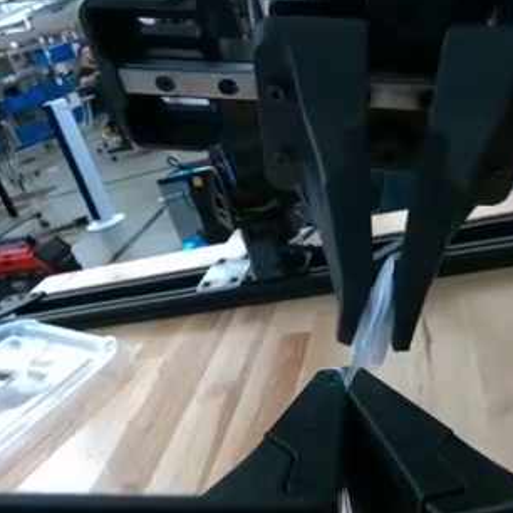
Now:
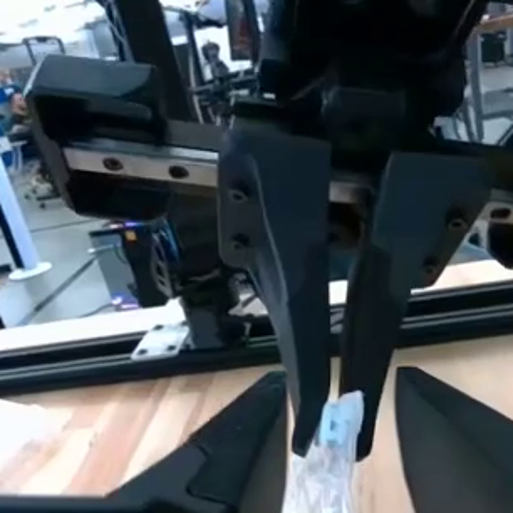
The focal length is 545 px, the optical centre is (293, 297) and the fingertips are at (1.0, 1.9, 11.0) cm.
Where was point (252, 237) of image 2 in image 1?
[295, 145]
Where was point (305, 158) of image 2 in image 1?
[341, 38]
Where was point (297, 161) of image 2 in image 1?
[332, 43]
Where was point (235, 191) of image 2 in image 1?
[273, 88]
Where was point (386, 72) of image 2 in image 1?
out of view
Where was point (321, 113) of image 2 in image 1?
out of view
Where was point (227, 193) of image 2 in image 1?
[265, 91]
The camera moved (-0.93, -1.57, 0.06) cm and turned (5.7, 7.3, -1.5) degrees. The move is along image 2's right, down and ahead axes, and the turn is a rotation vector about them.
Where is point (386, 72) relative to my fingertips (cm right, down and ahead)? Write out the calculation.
In image 1: out of view, so can't triangulate
Depth ≈ 15.3 cm
Right of the camera = (x - centre x) × depth / focal length = (386 - 293) × 15.3 / 545 = 2.6 cm
Down from the camera = (y - centre y) × depth / focal length = (72 - 297) × 15.3 / 545 = -6.3 cm
From the fingertips = (right, down, depth) - fingertips = (2.6, -6.3, 15.3) - (1.0, 1.9, 11.0) = (1.6, -8.2, 4.3) cm
Between the fingers? no
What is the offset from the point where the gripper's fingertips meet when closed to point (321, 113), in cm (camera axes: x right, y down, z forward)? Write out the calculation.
In image 1: out of view, so can't triangulate
Depth ≈ 15.5 cm
Right of the camera = (x - centre x) × depth / focal length = (321 - 293) × 15.5 / 545 = 0.8 cm
Down from the camera = (y - centre y) × depth / focal length = (113 - 297) × 15.5 / 545 = -5.2 cm
From the fingertips = (right, down, depth) - fingertips = (0.8, -5.2, 15.5) - (1.0, 1.9, 11.0) = (-0.2, -7.1, 4.5) cm
Between the fingers? no
